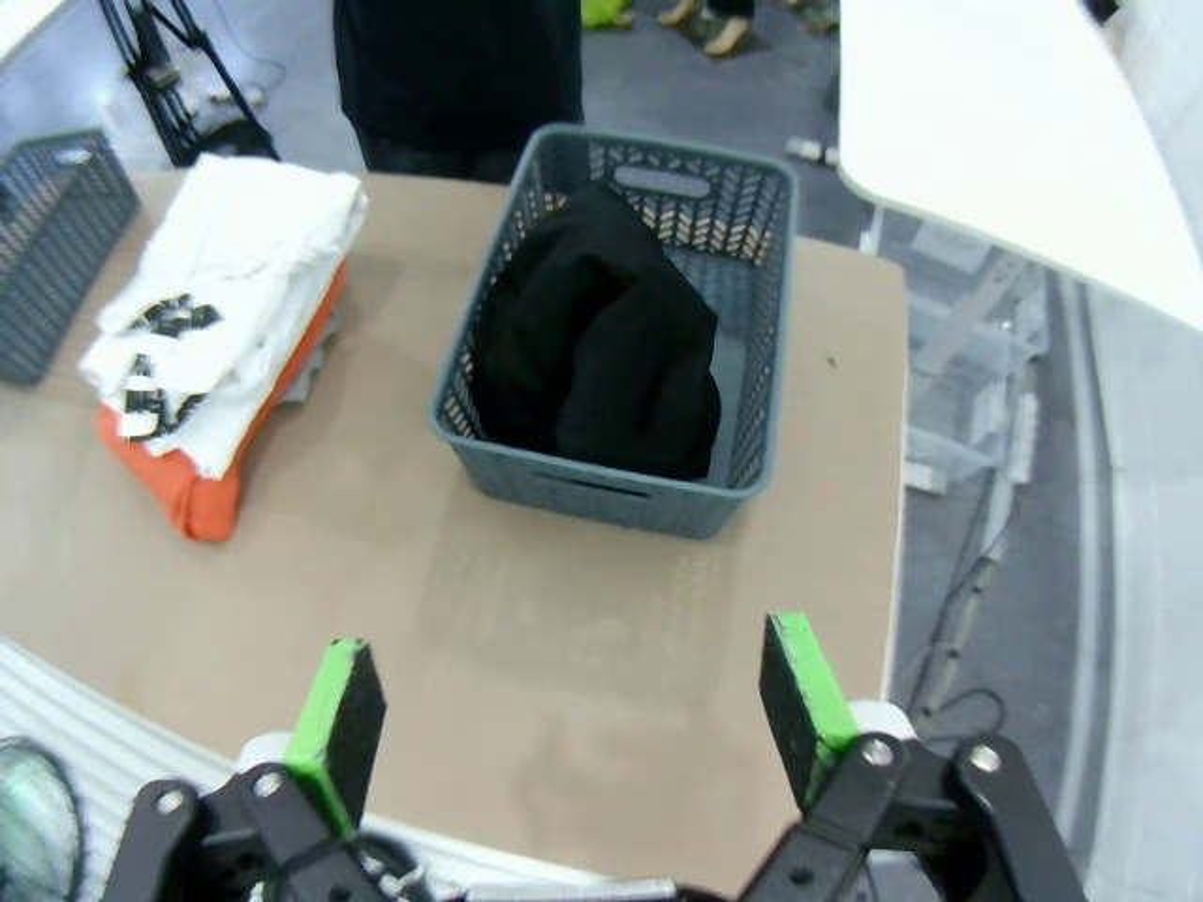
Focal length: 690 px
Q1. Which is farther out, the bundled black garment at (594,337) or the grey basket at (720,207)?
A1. the grey basket

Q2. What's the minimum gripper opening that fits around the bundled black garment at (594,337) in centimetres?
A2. approximately 16.3 centimeters

